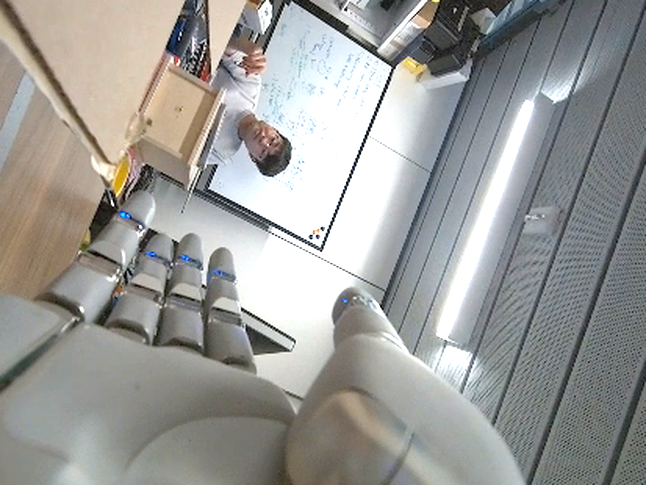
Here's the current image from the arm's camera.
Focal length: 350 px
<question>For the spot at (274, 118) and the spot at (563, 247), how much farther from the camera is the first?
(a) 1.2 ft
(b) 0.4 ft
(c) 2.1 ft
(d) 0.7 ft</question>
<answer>a</answer>
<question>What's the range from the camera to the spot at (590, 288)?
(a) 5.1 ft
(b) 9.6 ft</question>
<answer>a</answer>
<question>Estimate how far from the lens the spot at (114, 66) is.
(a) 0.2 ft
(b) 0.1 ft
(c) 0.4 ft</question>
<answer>c</answer>
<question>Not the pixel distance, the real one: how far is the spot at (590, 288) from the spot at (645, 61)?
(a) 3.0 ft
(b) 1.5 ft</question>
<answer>a</answer>
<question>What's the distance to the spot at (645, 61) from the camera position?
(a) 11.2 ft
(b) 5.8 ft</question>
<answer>b</answer>
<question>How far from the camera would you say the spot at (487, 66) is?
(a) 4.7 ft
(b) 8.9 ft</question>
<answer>b</answer>
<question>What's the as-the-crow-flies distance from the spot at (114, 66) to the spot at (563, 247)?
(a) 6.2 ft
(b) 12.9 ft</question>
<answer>a</answer>
